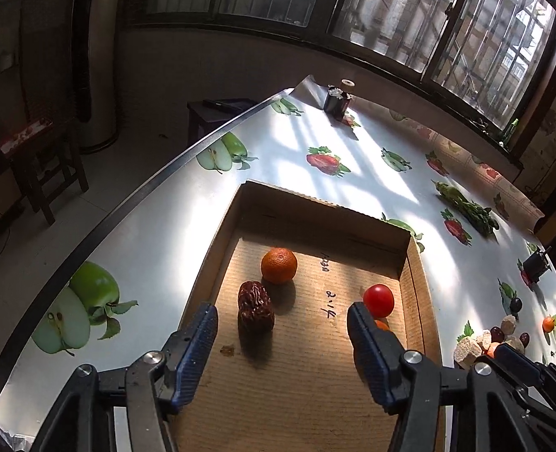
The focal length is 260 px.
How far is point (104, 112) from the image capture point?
4.275 feet

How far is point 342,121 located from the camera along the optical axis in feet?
1.840

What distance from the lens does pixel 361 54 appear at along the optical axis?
105.0cm

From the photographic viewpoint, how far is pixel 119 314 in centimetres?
16.4

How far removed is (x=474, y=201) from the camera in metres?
0.492

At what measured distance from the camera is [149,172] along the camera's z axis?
1378mm

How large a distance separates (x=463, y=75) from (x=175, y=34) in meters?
1.612

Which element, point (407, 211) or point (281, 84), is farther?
point (281, 84)

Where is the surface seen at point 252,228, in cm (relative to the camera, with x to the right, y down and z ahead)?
(-2.5, 0.2, 25.9)

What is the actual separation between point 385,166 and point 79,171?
1.474 m

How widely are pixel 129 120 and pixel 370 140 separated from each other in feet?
5.808

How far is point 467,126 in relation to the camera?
3.132ft

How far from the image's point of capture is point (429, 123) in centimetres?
103.7

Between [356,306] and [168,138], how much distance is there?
5.915 ft

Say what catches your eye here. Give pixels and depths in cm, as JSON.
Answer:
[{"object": "shallow cardboard tray", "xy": [326, 375], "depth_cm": 17.1}, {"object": "mandarin", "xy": [279, 265], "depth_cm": 20.5}, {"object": "stool", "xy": [77, 161], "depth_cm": 104.9}, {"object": "red date", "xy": [255, 307], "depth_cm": 17.4}, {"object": "cherry tomato", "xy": [378, 300], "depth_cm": 20.3}]

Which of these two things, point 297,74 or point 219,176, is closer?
point 219,176

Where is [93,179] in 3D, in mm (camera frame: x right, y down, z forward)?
(-1120, -297, 1233)
